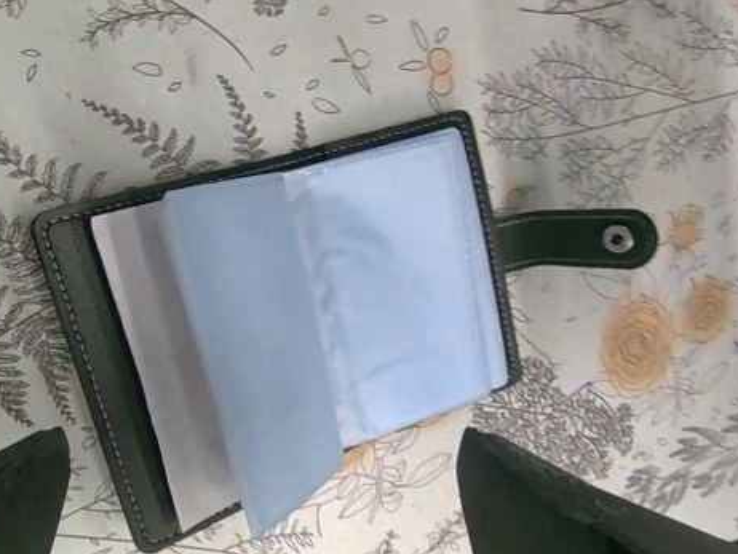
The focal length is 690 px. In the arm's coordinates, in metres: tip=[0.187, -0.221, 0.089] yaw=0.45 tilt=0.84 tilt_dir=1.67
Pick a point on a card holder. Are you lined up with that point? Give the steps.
Card holder: at (289, 198)
Spot straight below the gripper: (194, 405)
Gap right in the picture: about 0.032 m
Gap up in the picture: about 0.062 m
Picture right, in the arm's axes = (cos(yaw), sin(yaw)) = (cos(0.45), sin(0.45)) = (0.900, 0.435)
Picture up, in the arm's axes = (-sin(yaw), cos(yaw)) = (-0.435, 0.900)
Move = gap right * picture right + gap up * picture up = 0.032 * (0.900, 0.435) + 0.062 * (-0.435, 0.900) = (0.002, 0.070) m
Target = tip + move = (0.187, -0.221) + (0.002, 0.070) = (0.189, -0.151) m
Distance to move = sqrt(0.002^2 + 0.070^2) = 0.070 m
Lined up (within 0.02 m)? 0.070 >= 0.02, so no
